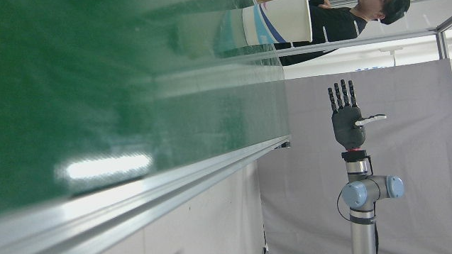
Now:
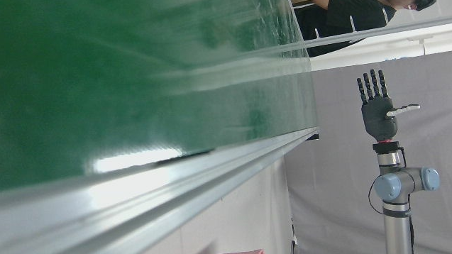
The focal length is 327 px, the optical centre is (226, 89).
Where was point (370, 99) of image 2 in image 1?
[339, 109]
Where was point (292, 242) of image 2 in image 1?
[263, 249]
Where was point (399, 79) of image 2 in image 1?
[369, 89]
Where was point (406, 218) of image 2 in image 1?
[372, 225]
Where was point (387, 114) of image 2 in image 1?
[356, 123]
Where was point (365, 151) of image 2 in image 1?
[335, 159]
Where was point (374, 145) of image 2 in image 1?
[343, 154]
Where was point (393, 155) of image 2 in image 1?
[360, 163]
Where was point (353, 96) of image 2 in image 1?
[324, 104]
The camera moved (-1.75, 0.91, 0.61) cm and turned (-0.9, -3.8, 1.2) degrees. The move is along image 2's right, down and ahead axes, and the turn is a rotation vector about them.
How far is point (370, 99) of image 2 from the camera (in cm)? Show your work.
In image 1: (339, 109)
Lens distortion: small
Without the rotation = (339, 109) rotated by (0.9, 3.8, -1.2) degrees = (364, 102)
Disparity in x = 364 - 370 = -6 px, too small to triangulate
Estimated depth ≈ 125.1 cm
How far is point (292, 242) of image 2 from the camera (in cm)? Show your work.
In image 1: (263, 249)
Lens distortion: small
Without the rotation = (263, 249) rotated by (0.9, 3.8, -1.2) degrees = (288, 243)
Disparity in x = 288 - 292 = -4 px, too small to triangulate
Estimated depth ≈ 155.0 cm
